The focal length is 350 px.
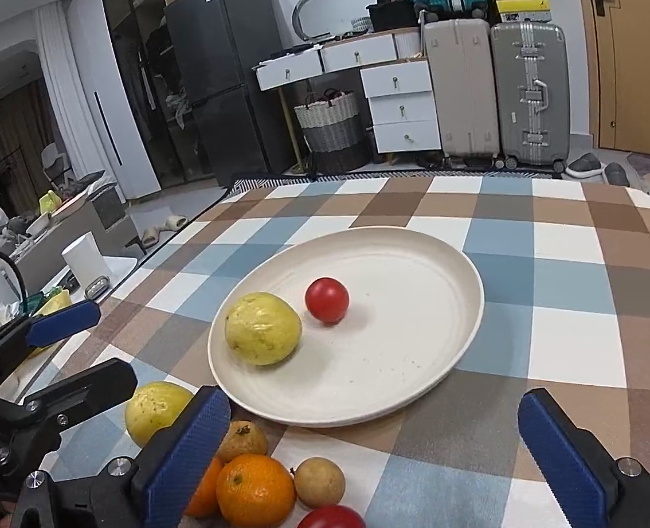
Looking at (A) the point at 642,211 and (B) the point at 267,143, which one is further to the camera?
(B) the point at 267,143

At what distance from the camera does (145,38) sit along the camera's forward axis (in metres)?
2.710

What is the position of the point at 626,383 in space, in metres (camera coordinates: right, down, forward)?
(0.173, 0.066, 0.138)

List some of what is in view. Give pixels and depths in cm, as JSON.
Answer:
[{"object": "checked table", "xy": [587, 300], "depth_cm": 20.0}, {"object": "plate", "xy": [415, 266], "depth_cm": 27.8}]

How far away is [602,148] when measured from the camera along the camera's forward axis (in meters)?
2.047

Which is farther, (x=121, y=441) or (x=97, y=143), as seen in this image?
(x=97, y=143)

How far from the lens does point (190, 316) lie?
1.083 feet

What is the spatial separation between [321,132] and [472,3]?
129.0cm

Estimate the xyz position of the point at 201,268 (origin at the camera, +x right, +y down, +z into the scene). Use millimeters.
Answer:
(-153, 4, 418)

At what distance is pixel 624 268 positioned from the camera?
21.1cm

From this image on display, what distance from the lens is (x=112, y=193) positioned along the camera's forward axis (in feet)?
5.759

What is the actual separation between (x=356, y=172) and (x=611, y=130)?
2078mm

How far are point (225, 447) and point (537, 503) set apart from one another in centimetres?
16.0

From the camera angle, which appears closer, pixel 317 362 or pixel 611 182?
pixel 317 362

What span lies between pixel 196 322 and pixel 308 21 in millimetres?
2933

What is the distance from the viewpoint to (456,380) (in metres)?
0.187

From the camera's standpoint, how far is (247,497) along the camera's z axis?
0.427ft

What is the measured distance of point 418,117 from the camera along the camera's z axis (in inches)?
77.33
